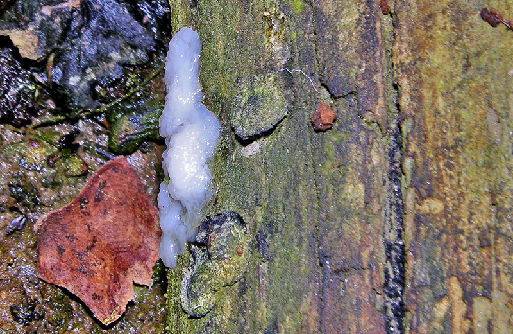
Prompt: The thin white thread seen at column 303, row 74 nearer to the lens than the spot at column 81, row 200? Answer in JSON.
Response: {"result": true}

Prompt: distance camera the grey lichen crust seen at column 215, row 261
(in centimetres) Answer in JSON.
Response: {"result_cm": 10.6}

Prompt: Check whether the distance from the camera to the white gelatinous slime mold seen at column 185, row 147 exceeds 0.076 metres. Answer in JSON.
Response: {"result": true}

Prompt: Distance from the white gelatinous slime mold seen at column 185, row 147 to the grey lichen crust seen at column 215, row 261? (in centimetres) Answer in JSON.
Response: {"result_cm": 2.6}

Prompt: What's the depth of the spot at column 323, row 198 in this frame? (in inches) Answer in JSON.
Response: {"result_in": 3.9}

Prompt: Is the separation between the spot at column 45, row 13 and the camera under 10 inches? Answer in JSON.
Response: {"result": true}

